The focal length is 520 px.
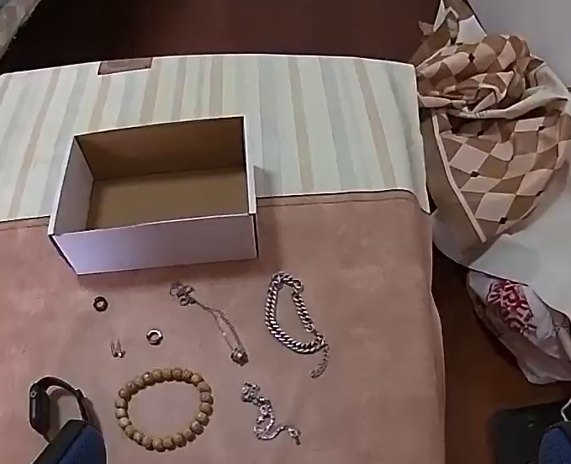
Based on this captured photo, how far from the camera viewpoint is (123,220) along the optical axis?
50.2 centimetres

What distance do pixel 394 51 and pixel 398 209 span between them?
3.371 ft

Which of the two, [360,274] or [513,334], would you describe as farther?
[513,334]

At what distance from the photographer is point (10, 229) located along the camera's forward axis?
50.3 cm

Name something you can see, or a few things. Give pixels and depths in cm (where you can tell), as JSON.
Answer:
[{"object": "empty white cardboard box", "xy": [166, 234], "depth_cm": 43.4}, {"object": "wooden bead bracelet", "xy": [164, 407]}, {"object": "thin necklace", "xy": [212, 318]}, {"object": "small silver bracelet", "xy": [266, 416]}, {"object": "black smart band", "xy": [55, 398]}, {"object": "thick silver chain", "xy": [292, 323]}]

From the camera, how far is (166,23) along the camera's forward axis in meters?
1.472

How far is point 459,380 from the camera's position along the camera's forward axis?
84.5 cm

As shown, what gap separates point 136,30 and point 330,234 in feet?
4.098

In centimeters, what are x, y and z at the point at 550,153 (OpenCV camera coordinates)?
(45.5, -14.4, 80.9)

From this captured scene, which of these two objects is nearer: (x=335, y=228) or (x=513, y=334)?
(x=335, y=228)

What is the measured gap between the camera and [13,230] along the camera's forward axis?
50.1 centimetres

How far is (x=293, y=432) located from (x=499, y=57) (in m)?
0.827

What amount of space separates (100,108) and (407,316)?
0.436m

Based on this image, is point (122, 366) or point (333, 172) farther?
point (333, 172)

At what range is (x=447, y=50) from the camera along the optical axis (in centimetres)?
95.3

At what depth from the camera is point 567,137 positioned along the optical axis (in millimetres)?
796

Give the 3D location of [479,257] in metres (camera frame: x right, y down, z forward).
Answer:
(0.341, 0.042, 0.868)

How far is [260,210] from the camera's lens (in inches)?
20.14
